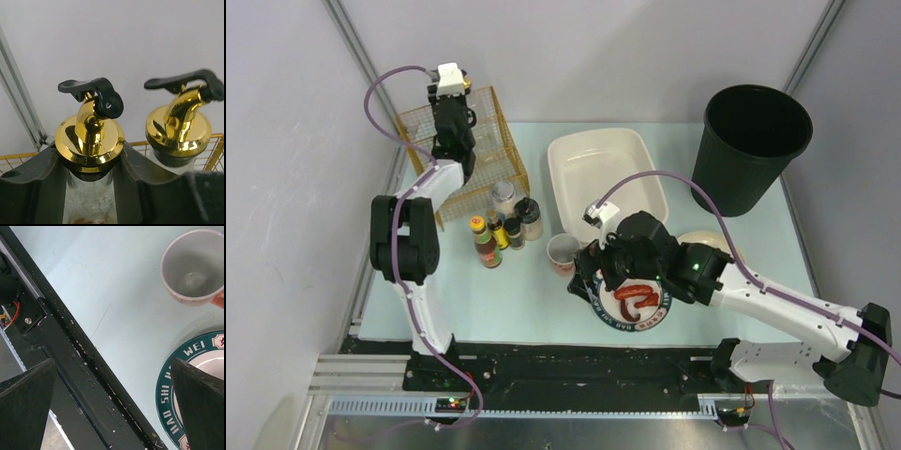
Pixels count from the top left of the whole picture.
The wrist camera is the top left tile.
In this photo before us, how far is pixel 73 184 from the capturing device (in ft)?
0.396

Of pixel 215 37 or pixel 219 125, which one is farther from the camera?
pixel 219 125

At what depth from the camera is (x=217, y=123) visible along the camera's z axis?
1.070 ft

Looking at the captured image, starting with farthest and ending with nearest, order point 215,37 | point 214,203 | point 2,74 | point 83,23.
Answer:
point 2,74 > point 83,23 > point 215,37 > point 214,203

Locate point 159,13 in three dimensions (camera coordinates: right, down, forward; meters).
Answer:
(0.055, -0.116, 0.241)

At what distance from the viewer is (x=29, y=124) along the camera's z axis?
18.39 inches

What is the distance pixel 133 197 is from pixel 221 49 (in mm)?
240

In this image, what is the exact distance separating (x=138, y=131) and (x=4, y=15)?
0.307 meters

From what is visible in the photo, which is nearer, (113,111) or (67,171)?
(113,111)

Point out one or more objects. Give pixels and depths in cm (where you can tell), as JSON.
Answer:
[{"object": "twin bottle", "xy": [176, 130], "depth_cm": 11.0}, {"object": "gold-capped glass bottle", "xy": [90, 140]}]

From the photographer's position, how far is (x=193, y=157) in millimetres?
116

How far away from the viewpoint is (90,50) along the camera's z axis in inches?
11.93

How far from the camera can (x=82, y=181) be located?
0.116 meters

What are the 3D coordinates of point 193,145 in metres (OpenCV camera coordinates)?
(0.042, 0.018, 0.110)

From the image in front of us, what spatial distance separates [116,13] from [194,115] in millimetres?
199

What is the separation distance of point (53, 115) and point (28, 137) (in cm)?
11.1

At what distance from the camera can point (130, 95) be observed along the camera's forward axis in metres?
0.343

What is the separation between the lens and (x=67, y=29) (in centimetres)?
29.0
